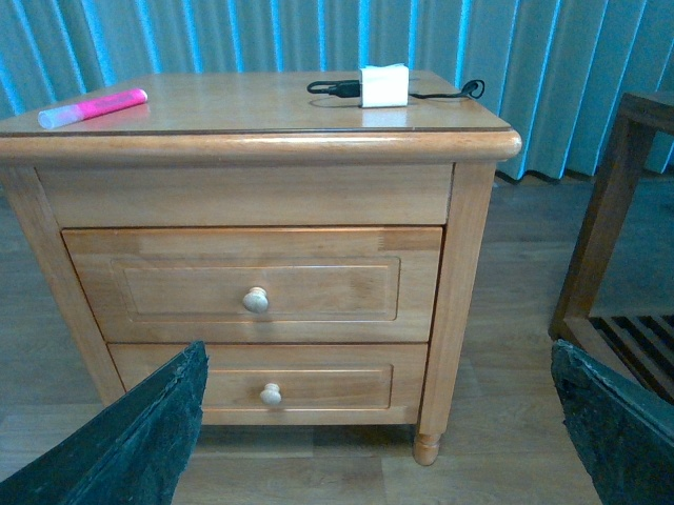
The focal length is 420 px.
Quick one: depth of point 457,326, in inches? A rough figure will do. Looks like 18 in.
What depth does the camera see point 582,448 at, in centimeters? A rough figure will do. Roughly 9 cm.
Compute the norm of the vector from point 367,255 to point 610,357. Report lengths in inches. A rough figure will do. About 22 in apart.
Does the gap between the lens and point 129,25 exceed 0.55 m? yep
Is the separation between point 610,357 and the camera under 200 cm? yep
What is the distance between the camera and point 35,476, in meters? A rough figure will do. Maybe 0.06 m.
